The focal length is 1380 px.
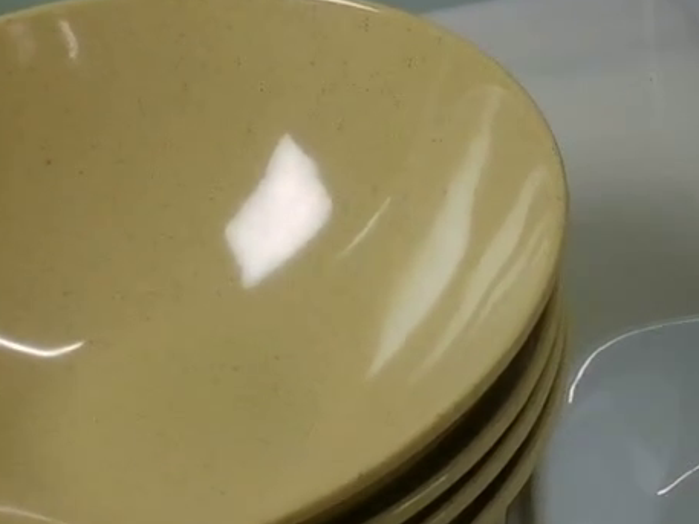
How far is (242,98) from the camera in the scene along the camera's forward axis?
42.4 cm

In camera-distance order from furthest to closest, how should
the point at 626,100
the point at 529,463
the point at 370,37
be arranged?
the point at 626,100
the point at 370,37
the point at 529,463

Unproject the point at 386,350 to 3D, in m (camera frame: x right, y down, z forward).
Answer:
(0.010, 0.025, 0.383)

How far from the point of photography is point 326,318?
0.403m

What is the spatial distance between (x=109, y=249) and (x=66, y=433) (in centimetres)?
6.0

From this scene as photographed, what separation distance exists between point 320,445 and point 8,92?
147 millimetres

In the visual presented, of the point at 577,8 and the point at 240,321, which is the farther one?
the point at 577,8

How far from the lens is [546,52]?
2.022ft

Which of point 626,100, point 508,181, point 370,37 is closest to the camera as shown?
point 508,181

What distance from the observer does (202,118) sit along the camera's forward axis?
16.81 inches

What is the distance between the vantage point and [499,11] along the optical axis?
65.2cm

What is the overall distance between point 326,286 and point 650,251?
14.8 centimetres

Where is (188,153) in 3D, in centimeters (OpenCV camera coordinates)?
(-4.9, -3.3, 42.8)

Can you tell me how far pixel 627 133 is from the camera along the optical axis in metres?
0.558

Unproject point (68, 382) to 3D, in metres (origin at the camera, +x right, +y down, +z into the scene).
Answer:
(-0.083, 0.036, 0.412)

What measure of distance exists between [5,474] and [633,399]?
17.3 cm

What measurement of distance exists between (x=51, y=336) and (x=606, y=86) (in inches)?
10.94

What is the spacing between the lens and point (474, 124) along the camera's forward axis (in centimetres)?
37.4

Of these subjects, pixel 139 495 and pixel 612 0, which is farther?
pixel 612 0

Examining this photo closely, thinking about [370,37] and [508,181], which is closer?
[508,181]

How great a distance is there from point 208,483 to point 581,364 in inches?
4.16

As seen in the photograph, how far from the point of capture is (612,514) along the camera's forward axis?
1.046 ft

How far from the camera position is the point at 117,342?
0.419 meters
